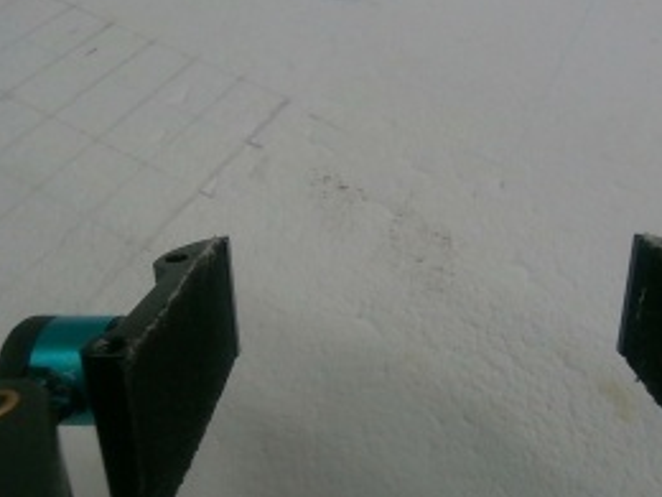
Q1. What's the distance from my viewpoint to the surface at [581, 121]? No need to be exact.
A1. Approx. 7 inches

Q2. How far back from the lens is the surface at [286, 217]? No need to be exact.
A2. Approx. 6 inches

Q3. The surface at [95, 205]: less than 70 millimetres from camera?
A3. No

